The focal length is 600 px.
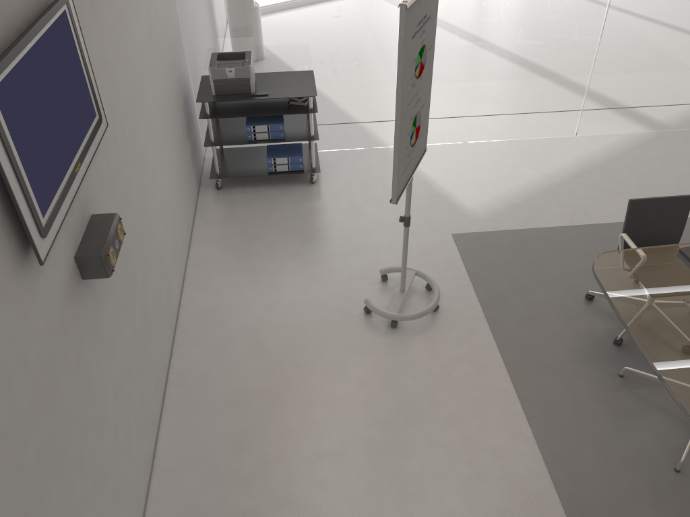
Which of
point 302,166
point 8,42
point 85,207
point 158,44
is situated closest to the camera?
point 8,42

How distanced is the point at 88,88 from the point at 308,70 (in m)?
3.10

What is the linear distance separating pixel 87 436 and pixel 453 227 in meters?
3.32

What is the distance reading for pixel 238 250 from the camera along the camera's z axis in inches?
185

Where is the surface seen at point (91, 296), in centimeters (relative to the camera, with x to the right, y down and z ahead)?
(-106, 16, 250)

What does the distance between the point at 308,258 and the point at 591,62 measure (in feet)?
11.0

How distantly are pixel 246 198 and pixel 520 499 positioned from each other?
3.34 metres

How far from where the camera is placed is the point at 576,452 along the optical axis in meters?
3.24

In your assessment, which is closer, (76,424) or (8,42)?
(8,42)

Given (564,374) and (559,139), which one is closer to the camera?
(564,374)

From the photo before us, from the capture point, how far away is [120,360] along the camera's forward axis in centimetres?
281

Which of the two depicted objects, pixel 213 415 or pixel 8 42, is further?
pixel 213 415

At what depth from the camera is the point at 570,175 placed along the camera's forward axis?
5.51 metres

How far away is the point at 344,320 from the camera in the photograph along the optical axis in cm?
407

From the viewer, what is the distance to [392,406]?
3.50m

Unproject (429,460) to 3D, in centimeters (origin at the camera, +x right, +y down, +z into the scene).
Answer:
(46, 109, 322)

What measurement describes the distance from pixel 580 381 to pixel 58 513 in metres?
2.89

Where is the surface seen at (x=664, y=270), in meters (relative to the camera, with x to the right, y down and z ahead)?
(1.77, 0.07, 3.31)

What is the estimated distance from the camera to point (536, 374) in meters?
3.67

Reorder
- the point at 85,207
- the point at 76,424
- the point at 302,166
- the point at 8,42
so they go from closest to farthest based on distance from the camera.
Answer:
the point at 8,42 → the point at 76,424 → the point at 85,207 → the point at 302,166

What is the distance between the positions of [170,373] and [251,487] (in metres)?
0.97

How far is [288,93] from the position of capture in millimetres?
4945

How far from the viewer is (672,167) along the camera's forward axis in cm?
560
